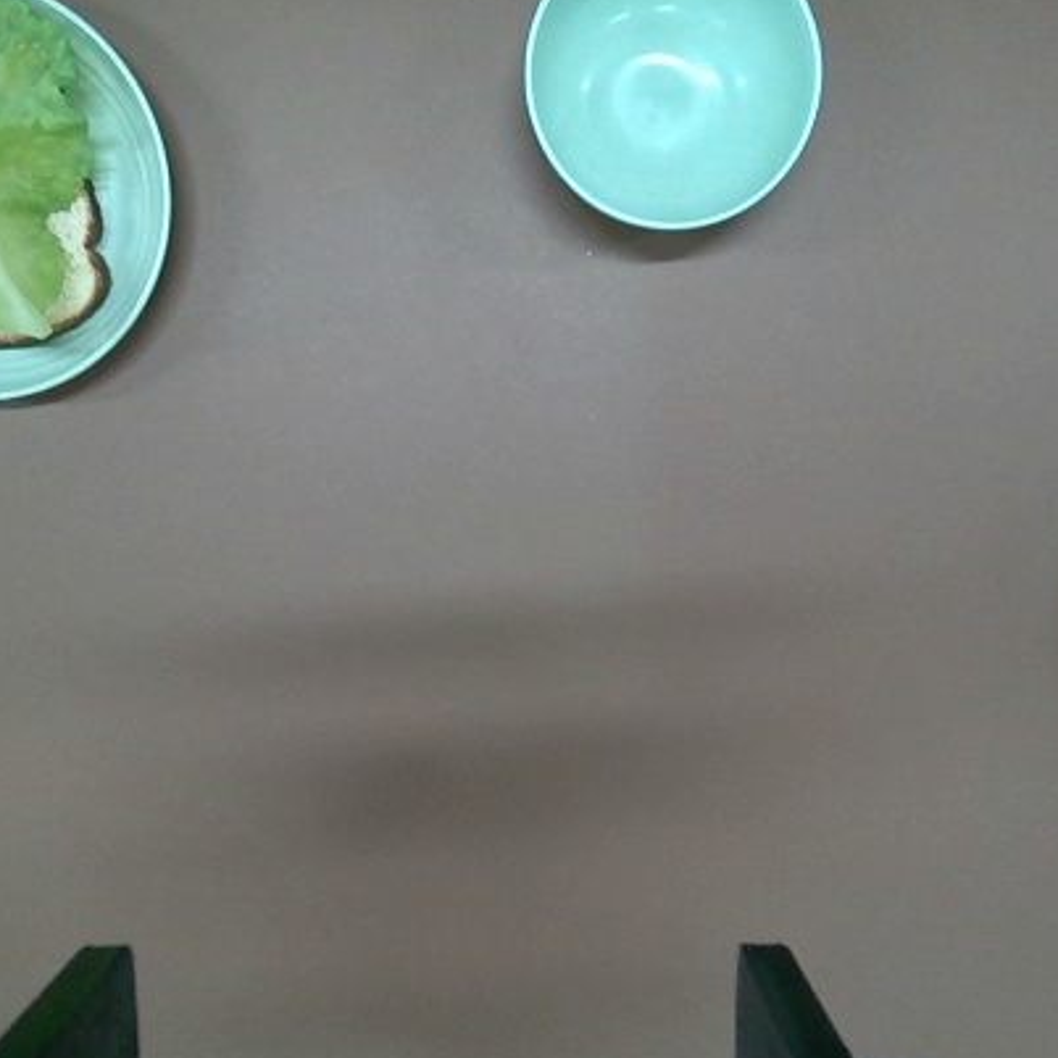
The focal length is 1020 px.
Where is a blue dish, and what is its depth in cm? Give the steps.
Position in the image: (672, 59)
Endpoints: (525, 84), (819, 84)
Apparent size = 819 - 525 = 294 px
Real size: about 13.5 cm
Distance = focal length * real size / apparent size = 1020 * 13.5 / 294 = 46.8 cm
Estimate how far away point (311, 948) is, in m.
0.58
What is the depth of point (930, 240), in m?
0.52
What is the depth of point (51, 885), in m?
0.57
